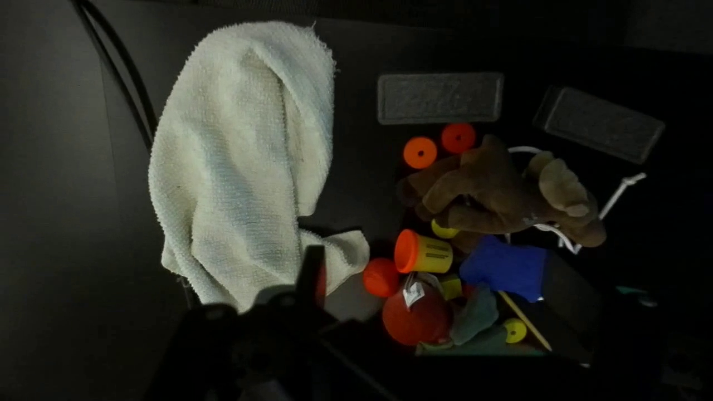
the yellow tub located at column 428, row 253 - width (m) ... 0.040
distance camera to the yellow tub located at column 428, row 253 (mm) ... 452
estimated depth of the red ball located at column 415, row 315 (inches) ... 18.1
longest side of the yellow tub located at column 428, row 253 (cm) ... 6.6
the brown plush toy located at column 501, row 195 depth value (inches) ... 15.3
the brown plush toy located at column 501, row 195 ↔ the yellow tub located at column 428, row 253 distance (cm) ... 10.8
